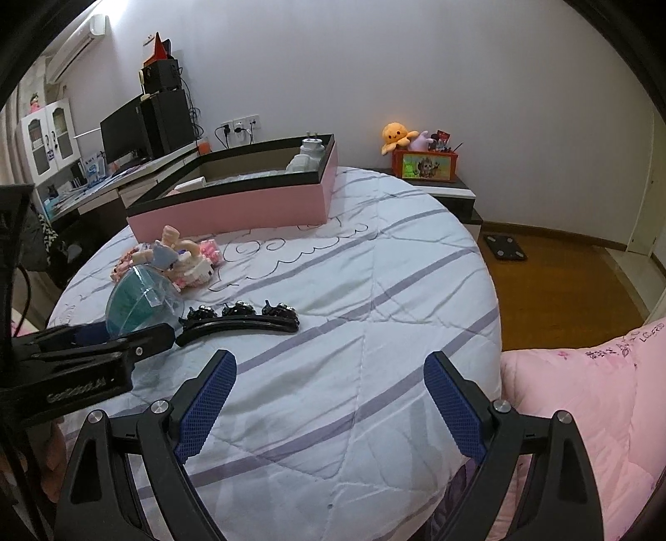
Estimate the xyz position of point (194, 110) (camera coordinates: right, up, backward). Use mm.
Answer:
(-780, 1025, -1092)

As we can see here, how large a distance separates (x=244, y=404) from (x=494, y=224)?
1760 millimetres

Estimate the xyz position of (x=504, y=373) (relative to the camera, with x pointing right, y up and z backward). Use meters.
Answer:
(0.237, -0.119, -0.270)

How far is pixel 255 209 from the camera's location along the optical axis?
0.248m

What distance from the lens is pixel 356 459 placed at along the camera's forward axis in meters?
0.095

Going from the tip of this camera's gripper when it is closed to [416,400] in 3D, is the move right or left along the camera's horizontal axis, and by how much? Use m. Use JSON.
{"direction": "right", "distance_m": 0.043}

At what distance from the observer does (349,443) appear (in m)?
0.101

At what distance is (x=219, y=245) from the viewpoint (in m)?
0.245

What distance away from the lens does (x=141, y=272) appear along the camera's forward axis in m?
0.138

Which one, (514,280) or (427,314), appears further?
(514,280)

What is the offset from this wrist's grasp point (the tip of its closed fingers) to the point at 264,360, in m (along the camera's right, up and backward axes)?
(-0.037, -0.007, -0.010)

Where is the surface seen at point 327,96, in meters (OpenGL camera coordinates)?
(0.001, 0.966, -1.052)

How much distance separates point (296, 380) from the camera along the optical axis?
12.9cm

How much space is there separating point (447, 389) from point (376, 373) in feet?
0.157

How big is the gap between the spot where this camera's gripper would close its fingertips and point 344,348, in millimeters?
15

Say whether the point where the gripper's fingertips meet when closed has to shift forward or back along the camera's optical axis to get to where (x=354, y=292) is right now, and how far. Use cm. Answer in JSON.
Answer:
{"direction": "forward", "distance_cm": 4.5}

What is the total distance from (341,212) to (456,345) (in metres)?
0.187

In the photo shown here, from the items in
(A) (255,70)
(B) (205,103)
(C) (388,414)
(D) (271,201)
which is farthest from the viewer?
(B) (205,103)

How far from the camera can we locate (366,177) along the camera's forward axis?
344 mm

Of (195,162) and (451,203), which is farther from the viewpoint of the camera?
(451,203)

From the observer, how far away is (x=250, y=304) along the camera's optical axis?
0.577ft

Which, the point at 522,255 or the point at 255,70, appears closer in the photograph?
the point at 255,70

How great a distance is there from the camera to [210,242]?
216 millimetres

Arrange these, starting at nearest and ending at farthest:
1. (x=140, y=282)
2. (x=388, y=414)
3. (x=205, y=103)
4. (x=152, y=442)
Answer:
(x=152, y=442) → (x=388, y=414) → (x=140, y=282) → (x=205, y=103)

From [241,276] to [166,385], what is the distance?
10.6 centimetres

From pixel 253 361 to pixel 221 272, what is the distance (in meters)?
0.102

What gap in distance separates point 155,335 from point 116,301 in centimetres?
4.1
